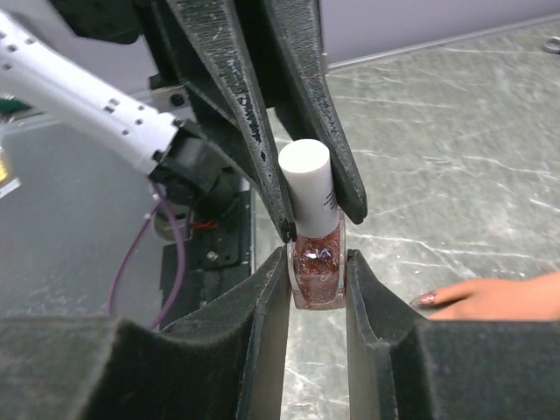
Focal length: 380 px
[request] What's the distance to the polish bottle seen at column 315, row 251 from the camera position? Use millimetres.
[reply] 129 mm
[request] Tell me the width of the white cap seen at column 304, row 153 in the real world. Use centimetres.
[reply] 1.3 cm
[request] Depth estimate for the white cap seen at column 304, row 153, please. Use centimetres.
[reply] 11.4 cm
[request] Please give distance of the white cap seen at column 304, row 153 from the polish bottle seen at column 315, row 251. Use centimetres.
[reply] 3.4 cm
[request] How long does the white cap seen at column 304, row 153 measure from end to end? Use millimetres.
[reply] 32 mm
